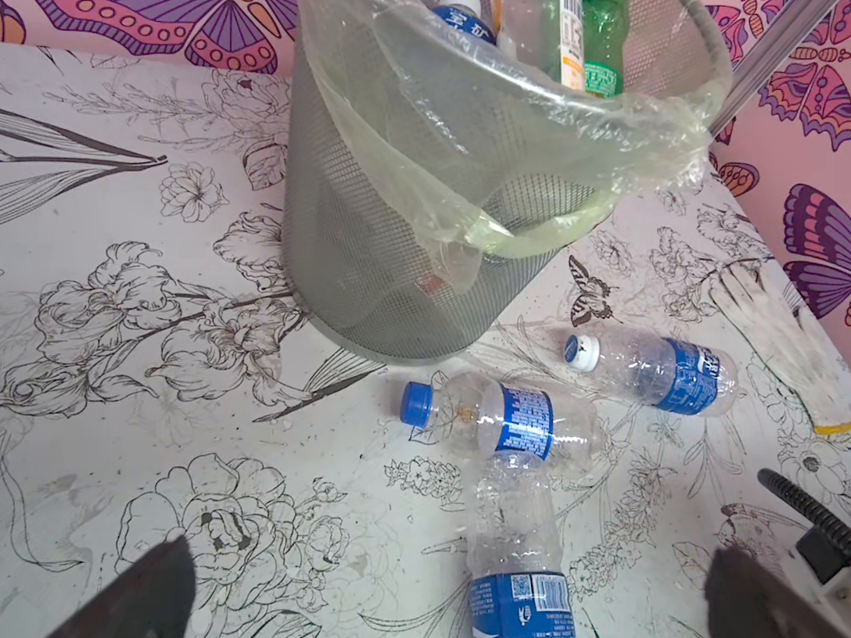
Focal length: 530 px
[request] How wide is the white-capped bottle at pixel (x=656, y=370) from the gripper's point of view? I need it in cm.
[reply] Roughly 6.0 cm
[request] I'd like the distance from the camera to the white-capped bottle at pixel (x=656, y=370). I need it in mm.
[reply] Roughly 488 mm
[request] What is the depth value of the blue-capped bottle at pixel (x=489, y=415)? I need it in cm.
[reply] Roughly 40.0 cm
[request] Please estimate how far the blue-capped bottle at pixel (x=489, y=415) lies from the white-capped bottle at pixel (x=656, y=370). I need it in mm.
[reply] Roughly 185 mm
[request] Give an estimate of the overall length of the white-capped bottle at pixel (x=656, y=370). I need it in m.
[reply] Roughly 0.165 m
